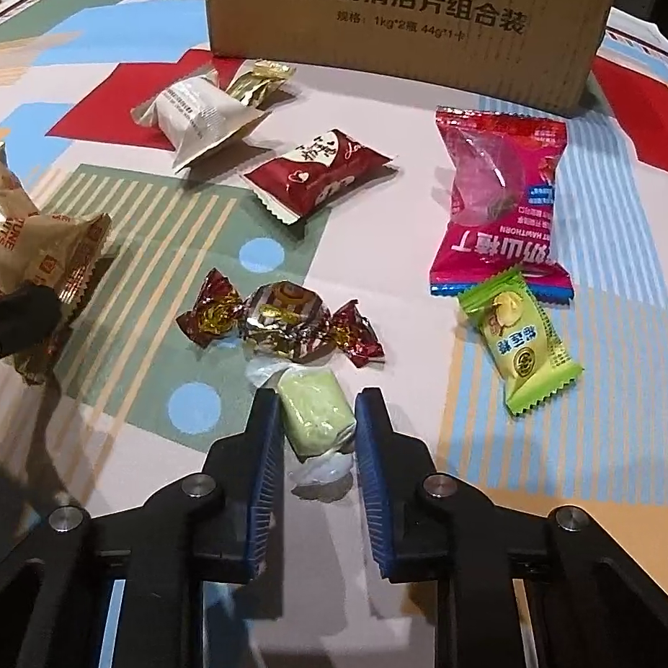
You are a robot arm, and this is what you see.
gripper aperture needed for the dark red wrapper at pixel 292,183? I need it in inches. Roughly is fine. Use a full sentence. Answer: Width-wise, the dark red wrapper at pixel 292,183 comes in at 1 inch.
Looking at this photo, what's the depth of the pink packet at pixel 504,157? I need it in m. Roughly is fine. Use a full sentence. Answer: Seen from the camera, the pink packet at pixel 504,157 lies at a depth of 0.15 meters.
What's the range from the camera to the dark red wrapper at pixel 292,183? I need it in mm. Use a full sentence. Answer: The dark red wrapper at pixel 292,183 has a depth from the camera of 165 millimeters.
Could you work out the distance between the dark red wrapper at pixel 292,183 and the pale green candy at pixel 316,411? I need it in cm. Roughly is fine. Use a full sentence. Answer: The estimated distance from the pale green candy at pixel 316,411 to the dark red wrapper at pixel 292,183 is 9 centimeters.
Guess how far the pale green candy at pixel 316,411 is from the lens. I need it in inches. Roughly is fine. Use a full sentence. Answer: Relative to the camera, the pale green candy at pixel 316,411 sits at a depth of 5 inches.
